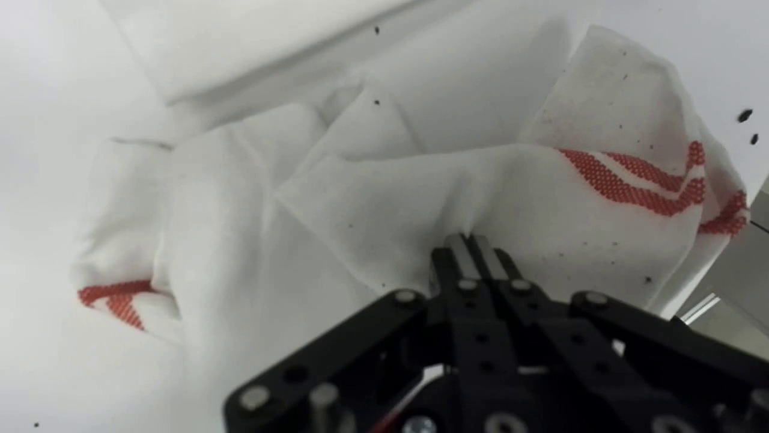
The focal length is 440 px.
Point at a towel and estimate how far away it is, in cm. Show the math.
Position in the image: (257, 227)
Edge pixels: (88, 305), (719, 143)
Apparent size = sqrt((719 - 88)^2 + (305 - 143)^2) = 651 px
True size ≈ 26.2 cm
Depth = focal length * true size / apparent size = 440 * 26.2 / 651 = 17.7 cm
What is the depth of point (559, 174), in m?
0.163
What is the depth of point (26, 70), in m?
0.152
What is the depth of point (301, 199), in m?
0.164
